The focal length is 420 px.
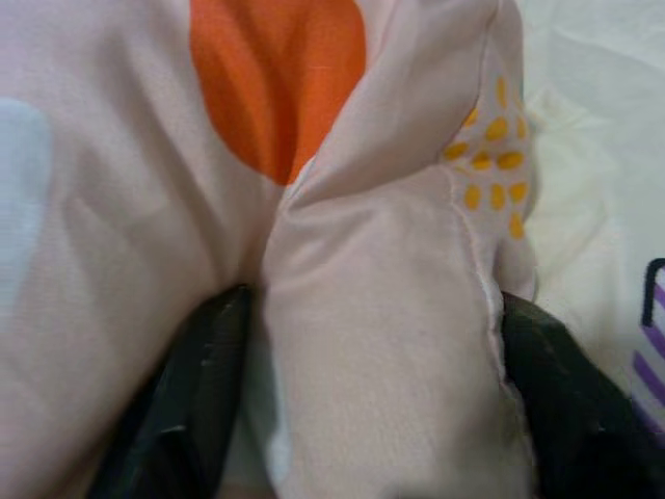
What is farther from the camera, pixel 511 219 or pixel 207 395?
pixel 511 219

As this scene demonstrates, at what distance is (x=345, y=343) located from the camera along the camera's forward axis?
0.084 meters

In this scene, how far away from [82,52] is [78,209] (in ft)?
0.113

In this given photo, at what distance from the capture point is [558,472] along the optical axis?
0.071 meters

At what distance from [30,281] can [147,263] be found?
0.059 feet

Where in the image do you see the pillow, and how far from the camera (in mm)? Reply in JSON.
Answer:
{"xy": [384, 417], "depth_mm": 76}

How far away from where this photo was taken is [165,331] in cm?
8.1

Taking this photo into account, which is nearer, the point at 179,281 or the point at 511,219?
the point at 179,281

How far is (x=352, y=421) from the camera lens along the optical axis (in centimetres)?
7.7

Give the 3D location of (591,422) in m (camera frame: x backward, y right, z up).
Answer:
(-0.064, 0.040, -0.028)

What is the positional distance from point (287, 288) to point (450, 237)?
0.039m

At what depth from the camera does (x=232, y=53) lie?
0.095 meters

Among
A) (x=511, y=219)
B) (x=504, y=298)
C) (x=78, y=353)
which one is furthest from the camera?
(x=511, y=219)

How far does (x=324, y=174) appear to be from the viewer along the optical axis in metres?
0.096

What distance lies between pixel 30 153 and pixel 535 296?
12.5 centimetres

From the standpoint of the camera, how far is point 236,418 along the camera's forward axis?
0.091 metres

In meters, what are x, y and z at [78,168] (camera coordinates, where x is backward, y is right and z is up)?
(-0.075, -0.047, 0.014)

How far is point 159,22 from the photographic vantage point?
0.091 metres
